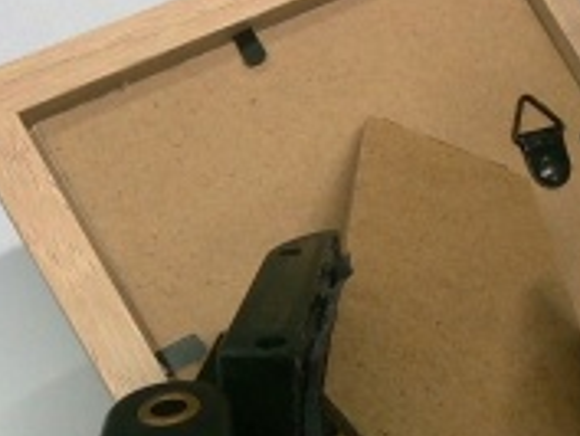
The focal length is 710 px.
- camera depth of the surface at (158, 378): 103 mm
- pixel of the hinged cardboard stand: (453, 319)
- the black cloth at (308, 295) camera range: black cloth not visible
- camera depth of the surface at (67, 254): 106 mm
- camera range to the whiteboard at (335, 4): whiteboard not found
